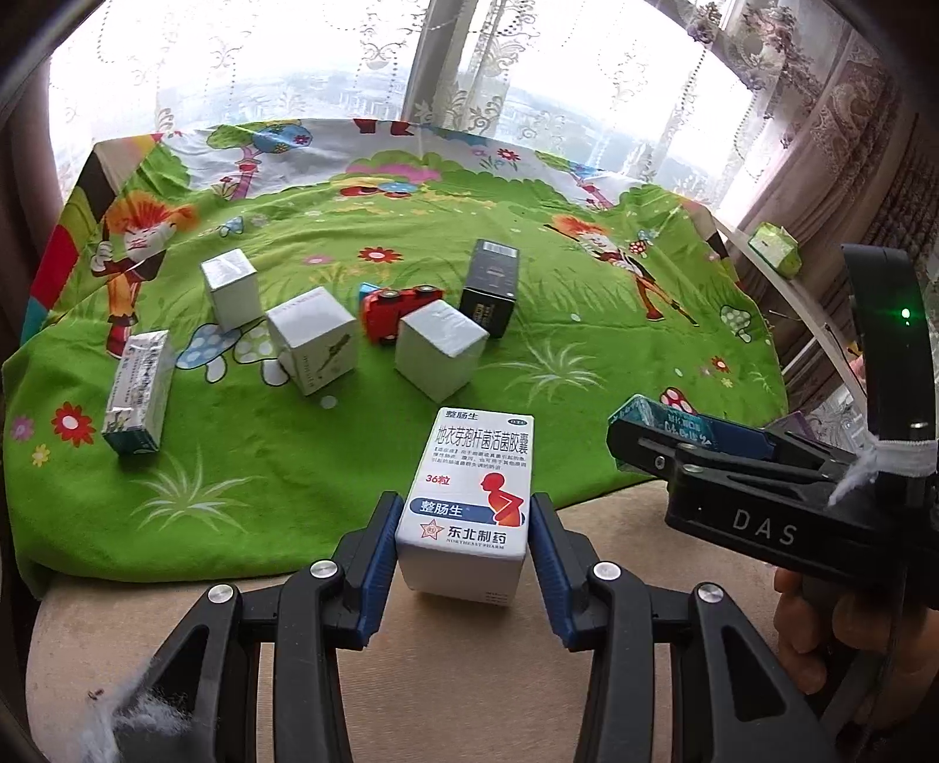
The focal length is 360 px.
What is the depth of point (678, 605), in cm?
6.5
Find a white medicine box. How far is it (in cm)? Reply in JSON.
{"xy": [470, 493], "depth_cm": 11.3}
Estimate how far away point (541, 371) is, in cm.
26.5
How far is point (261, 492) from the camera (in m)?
0.16
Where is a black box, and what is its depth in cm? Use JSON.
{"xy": [490, 288], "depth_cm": 24.5}
